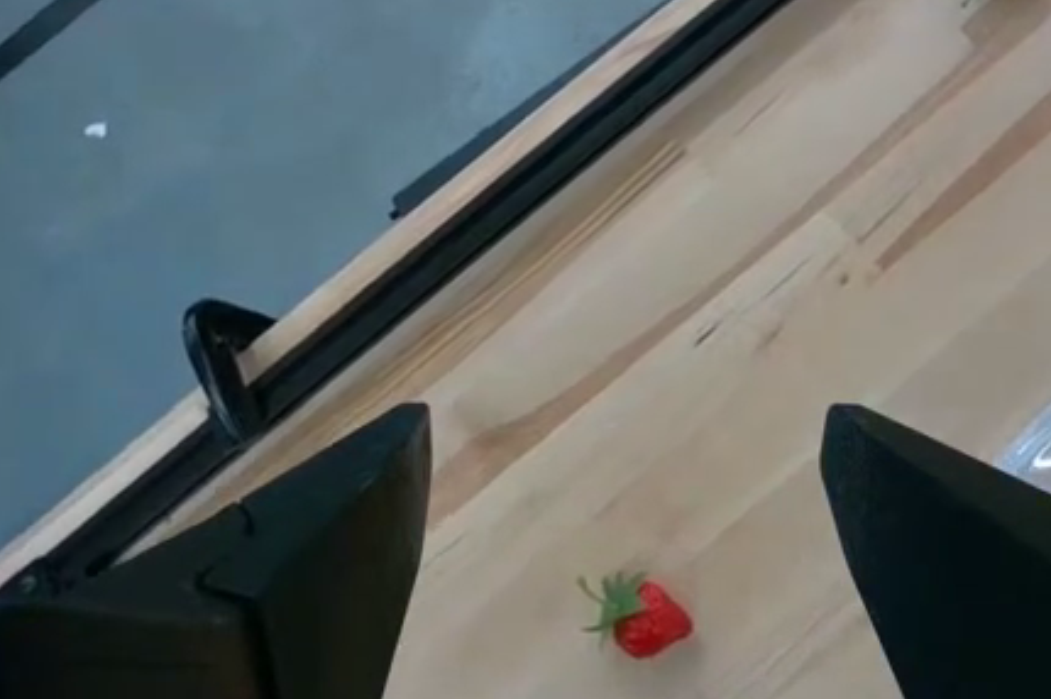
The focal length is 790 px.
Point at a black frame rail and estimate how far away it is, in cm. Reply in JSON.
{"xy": [86, 553], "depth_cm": 39.8}
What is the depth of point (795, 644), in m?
0.36
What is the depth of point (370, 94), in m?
1.42
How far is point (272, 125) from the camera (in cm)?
143.2
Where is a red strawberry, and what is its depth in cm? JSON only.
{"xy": [646, 619], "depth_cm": 34.4}
